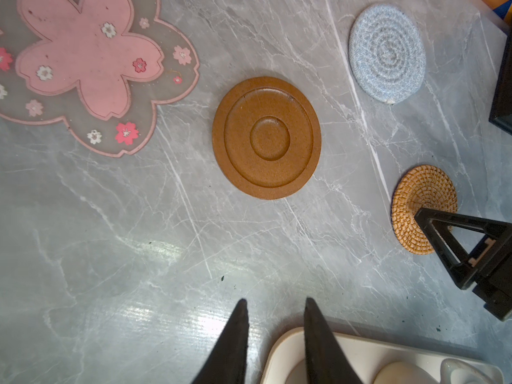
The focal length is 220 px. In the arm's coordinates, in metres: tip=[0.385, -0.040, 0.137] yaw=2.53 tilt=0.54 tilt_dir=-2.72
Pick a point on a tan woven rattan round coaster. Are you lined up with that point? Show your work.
Tan woven rattan round coaster: pixel (426, 188)
Where the gripper would land: (237, 242)
Gap right in the picture: about 0.237 m
Gap up in the picture: about 0.047 m
Picture right, in the arm's axes = (cos(yaw), sin(yaw)) = (cos(2.53), sin(2.53)) = (-0.819, 0.574)
Picture up, in the arm's axes = (-sin(yaw), cos(yaw)) = (-0.574, -0.819)
Move = gap right * picture right + gap up * picture up = 0.237 * (-0.819, 0.574) + 0.047 * (-0.574, -0.819) = (-0.221, 0.098) m
New position = tip + move = (0.385, -0.040) + (-0.221, 0.098) = (0.164, 0.058) m
Distance to move = sqrt((-0.221)^2 + 0.098^2) = 0.242 m
Lined up (within 0.02 m)? 0.242 >= 0.02, so no
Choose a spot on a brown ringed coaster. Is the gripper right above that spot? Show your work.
Brown ringed coaster: pixel (266, 130)
Where the gripper would land: (237, 242)
Gap right in the picture: about 0.027 m
Gap up in the picture: about 0.103 m
Picture right, in the arm's axes = (cos(yaw), sin(yaw)) = (cos(2.53), sin(2.53)) = (-0.819, 0.574)
Picture up, in the arm's axes = (-sin(yaw), cos(yaw)) = (-0.574, -0.819)
Move = gap right * picture right + gap up * picture up = 0.027 * (-0.819, 0.574) + 0.103 * (-0.574, -0.819) = (-0.081, -0.069) m
New position = tip + move = (0.385, -0.040) + (-0.081, -0.069) = (0.304, -0.109) m
Distance to move = sqrt((-0.081)^2 + (-0.069)^2) = 0.106 m
Lined up (within 0.02 m)? 0.106 >= 0.02, so no
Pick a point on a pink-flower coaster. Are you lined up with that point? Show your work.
Pink-flower coaster: pixel (80, 67)
Where the gripper would land: (237, 242)
Gap right in the picture: about -0.123 m
Gap up in the picture: about 0.141 m
Picture right, in the arm's axes = (cos(yaw), sin(yaw)) = (cos(2.53), sin(2.53)) = (-0.819, 0.574)
Picture up, in the arm's axes = (-sin(yaw), cos(yaw)) = (-0.574, -0.819)
Move = gap right * picture right + gap up * picture up = -0.123 * (-0.819, 0.574) + 0.141 * (-0.574, -0.819) = (0.020, -0.186) m
New position = tip + move = (0.385, -0.040) + (0.020, -0.186) = (0.405, -0.226) m
Distance to move = sqrt(0.020^2 + (-0.186)^2) = 0.187 m
Lined up (within 0.02 m)? 0.187 >= 0.02, so no
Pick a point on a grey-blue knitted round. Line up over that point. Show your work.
Grey-blue knitted round: pixel (385, 47)
Where the gripper would land: (237, 242)
Gap right in the picture: about 0.169 m
Gap up in the picture: about 0.200 m
Picture right, in the arm's axes = (cos(yaw), sin(yaw)) = (cos(2.53), sin(2.53)) = (-0.819, 0.574)
Picture up, in the arm's axes = (-sin(yaw), cos(yaw)) = (-0.574, -0.819)
Move = gap right * picture right + gap up * picture up = 0.169 * (-0.819, 0.574) + 0.200 * (-0.574, -0.819) = (-0.253, -0.067) m
New position = tip + move = (0.385, -0.040) + (-0.253, -0.067) = (0.132, -0.107) m
Distance to move = sqrt((-0.253)^2 + (-0.067)^2) = 0.262 m
Lined up to begin with (within 0.02 m)? 0.262 >= 0.02, so no
